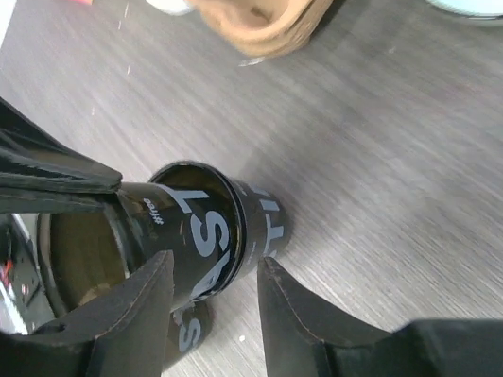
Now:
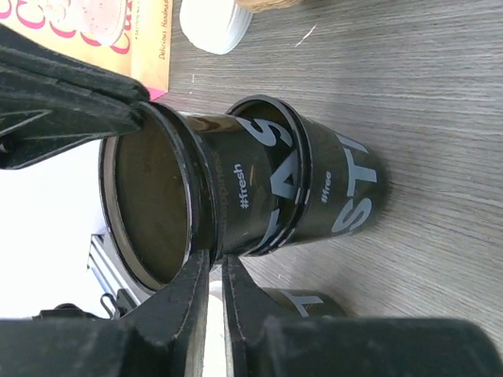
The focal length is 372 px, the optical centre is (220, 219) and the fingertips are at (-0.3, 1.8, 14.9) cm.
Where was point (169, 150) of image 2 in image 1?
[111, 231]
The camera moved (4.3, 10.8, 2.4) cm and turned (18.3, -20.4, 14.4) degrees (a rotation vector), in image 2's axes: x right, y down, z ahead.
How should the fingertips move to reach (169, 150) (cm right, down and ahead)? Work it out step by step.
In image 1: (111, 231)
Lens distortion: small
Corrected for the turn = (111, 231) rotated by (-18.3, 20.4, -14.4) degrees = (266, 364)
Disparity in y = 364 - 150 = 214 px
Pixels from centre = 364 - 219 = 145 px
Depth = (focal length · move down - pixels from centre · move ahead) / disparity = (372 · 10.8 - 145 · 2.4) / 214 = (4017.6 - 348) / 214 = 3669.6 / 214 = 17.1 cm
Right of the camera = (x - centre x) · depth / focal length = (169 - 220) · 17.1 / 372 = -2.3 cm
Down from the camera = (y - centre y) · depth / focal length = (150 - 219) · 17.1 / 372 = -3.2 cm
From the fingertips = (right, down, depth) - fingertips = (-2.3, -3.2, 17.1) - (-0.3, 1.8, 14.9) = (-2.0, -5.0, 2.2) cm
Between the fingers? no
